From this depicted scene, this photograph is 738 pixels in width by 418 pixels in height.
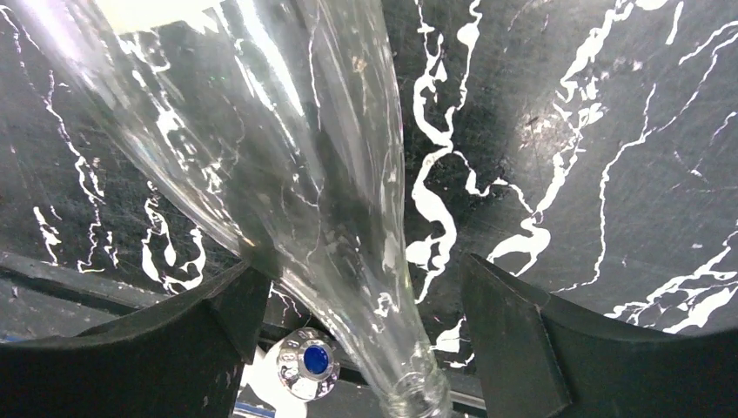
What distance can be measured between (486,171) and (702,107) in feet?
0.246

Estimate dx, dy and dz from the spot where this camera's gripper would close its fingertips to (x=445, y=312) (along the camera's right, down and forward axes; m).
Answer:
(0.042, 0.033, 0.050)

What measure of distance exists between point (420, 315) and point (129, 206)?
6.55 inches

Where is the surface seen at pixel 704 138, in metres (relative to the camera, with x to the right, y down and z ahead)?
(0.121, -0.027, 0.134)

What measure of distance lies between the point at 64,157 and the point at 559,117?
0.231 m

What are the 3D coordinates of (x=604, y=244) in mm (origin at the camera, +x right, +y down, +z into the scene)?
(102, 14, 163)

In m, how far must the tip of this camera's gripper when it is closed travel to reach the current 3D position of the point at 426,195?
0.041

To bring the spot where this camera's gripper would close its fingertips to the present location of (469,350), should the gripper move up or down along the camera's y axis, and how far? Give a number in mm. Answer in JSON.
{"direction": "down", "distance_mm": 58}

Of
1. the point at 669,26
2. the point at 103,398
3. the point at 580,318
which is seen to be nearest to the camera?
the point at 103,398

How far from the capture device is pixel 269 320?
0.745 feet

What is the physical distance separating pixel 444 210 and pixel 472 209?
0.012 meters

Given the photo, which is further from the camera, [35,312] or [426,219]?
[35,312]

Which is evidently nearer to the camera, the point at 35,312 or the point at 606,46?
the point at 606,46

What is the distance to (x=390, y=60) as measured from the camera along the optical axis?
5.39 inches

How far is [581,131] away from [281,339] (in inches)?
7.75

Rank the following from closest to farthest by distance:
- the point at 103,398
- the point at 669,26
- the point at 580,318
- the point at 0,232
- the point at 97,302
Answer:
the point at 103,398 < the point at 580,318 < the point at 669,26 < the point at 0,232 < the point at 97,302

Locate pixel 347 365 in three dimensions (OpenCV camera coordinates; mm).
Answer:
(-14, 96, 238)

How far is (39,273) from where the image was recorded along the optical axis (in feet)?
0.815

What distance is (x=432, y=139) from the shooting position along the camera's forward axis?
15.2 centimetres

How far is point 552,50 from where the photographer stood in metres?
0.128

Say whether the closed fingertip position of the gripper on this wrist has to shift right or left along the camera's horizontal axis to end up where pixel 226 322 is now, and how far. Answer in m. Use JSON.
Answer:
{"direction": "left", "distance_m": 0.036}

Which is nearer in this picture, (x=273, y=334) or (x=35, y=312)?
(x=273, y=334)

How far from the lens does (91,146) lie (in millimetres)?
183

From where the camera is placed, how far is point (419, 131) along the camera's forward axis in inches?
5.96

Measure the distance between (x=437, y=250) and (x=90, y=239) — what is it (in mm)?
200

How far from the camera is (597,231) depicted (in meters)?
0.160

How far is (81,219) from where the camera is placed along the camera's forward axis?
0.691 feet
